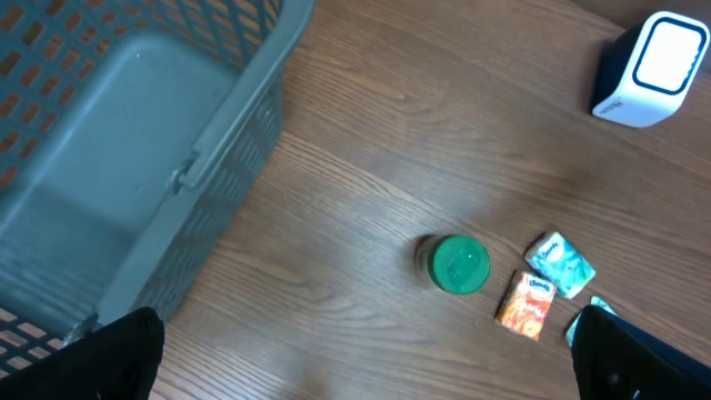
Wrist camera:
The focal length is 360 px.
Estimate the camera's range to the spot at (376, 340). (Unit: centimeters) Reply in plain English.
Looks like 46.2 cm.
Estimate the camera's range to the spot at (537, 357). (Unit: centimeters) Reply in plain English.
Looks like 47.6 cm.
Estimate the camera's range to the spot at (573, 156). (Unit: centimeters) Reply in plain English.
Looks like 51.1 cm.
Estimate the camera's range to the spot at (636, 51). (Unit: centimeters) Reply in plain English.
Looks like 45.6 cm.
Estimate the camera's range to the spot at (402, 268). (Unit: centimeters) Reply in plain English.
Looks like 47.5 cm.
